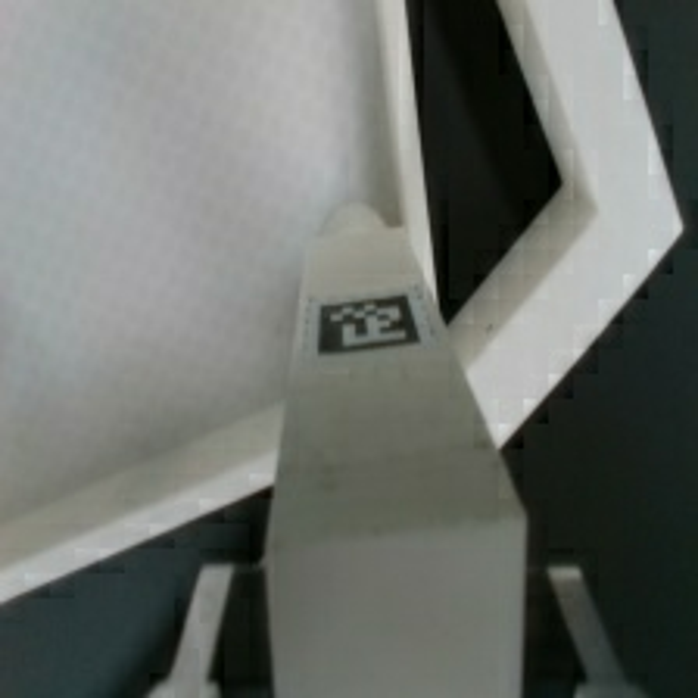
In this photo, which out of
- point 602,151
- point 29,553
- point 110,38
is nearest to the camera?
point 602,151

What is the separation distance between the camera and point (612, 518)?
20.3 centimetres

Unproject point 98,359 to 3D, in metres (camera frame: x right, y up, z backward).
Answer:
(-0.099, -0.004, -0.190)

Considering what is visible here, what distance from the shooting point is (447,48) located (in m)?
0.168

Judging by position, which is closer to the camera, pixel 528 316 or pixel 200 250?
pixel 528 316

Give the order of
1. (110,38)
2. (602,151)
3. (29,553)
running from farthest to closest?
1. (29,553)
2. (110,38)
3. (602,151)

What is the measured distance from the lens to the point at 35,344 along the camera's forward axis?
189 millimetres

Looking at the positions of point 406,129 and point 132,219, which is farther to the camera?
point 132,219

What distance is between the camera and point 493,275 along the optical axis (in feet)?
0.591

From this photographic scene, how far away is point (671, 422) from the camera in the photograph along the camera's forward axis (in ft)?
0.639

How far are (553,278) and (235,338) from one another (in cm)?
11.3

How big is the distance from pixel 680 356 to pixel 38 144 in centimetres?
24.2

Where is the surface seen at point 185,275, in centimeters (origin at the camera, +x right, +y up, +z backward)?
(-6.3, 1.4, -18.4)

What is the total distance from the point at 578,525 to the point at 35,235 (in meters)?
0.220

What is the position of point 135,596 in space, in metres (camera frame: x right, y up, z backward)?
(-0.092, -0.060, -0.209)

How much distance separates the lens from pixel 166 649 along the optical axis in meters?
0.213

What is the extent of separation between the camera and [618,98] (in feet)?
0.476

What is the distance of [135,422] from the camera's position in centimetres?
19.5

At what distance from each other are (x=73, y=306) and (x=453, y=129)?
146 mm

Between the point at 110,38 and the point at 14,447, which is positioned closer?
the point at 110,38

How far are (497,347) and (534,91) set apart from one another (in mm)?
50

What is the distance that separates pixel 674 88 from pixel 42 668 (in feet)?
0.938

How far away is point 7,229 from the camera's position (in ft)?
0.594
